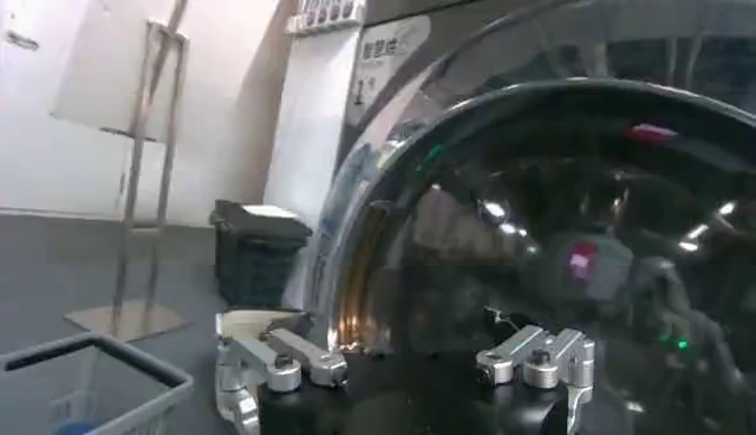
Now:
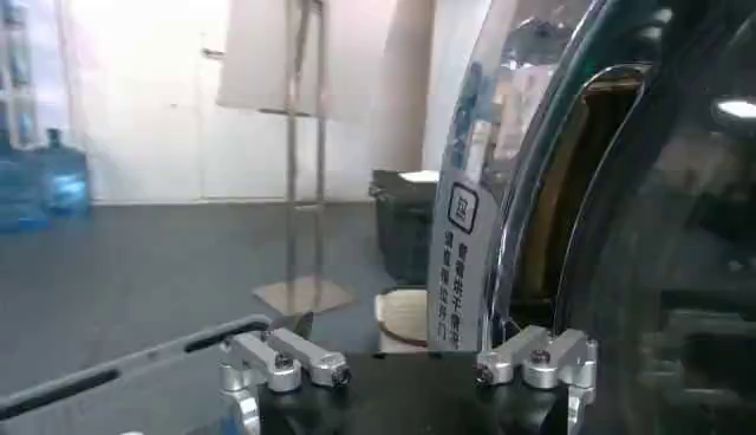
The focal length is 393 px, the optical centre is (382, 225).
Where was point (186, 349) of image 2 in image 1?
[7, 366]
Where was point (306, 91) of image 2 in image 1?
[155, 119]
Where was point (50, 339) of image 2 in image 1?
out of view
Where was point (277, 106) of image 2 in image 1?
[121, 128]
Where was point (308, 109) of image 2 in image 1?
[155, 135]
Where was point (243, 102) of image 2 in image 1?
[84, 118]
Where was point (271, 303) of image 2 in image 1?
[88, 326]
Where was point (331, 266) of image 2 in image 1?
[162, 291]
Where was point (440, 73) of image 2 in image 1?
[287, 120]
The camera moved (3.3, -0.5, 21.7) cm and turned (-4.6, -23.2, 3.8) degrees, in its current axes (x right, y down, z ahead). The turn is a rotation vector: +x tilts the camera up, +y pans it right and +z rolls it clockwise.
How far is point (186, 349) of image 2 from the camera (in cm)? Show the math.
Match in image 1: (7, 366)
Lens distortion: small
With the camera's turn undone = (7, 366) rotated by (4.6, 23.2, -3.8) degrees = (246, 318)
Disparity in x = 246 - 186 = 60 px
Pixels from centre = 246 - 382 = -136 px
Depth = (focal length * move right - pixels from centre * move ahead) / disparity = (393 * 3.3 - (-136) * 21.7) / 60 = (1296.9 - (-2951.2)) / 60 = 4248.1 / 60 = 70.8 cm
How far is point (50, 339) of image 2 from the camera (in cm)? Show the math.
Match in image 1: out of view, so can't triangulate
Depth by eye: about 107.8 cm
